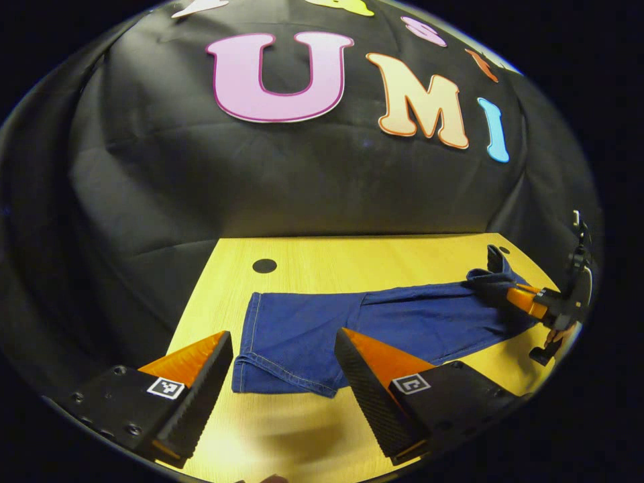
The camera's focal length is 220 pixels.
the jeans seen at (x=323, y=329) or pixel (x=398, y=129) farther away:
Pixel (x=398, y=129)
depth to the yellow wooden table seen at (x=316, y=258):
507 millimeters
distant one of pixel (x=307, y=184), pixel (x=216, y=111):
Pixel (x=307, y=184)
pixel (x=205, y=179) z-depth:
424 millimeters
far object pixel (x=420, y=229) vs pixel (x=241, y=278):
Pixel (x=420, y=229)
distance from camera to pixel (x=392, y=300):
368 millimeters
